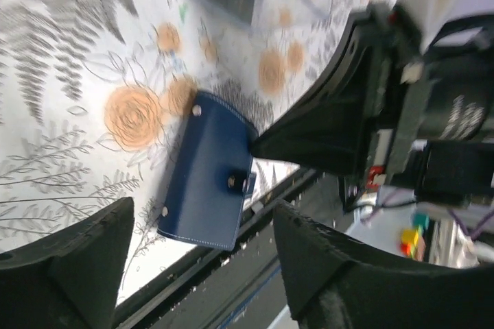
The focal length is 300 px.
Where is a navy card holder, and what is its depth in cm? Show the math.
Location: (213, 176)
Edge pixels: (195, 243), (233, 107)
Size in pixels = sqrt((233 - 195)^2 + (243 - 107)^2) = 141 px
Actual size: about 10.5 cm
Distance from the camera = focal length * actual size / size in pixels = 300 * 10.5 / 141 = 22.3 cm
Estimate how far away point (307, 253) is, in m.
0.090
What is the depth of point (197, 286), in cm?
24.7
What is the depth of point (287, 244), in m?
0.112
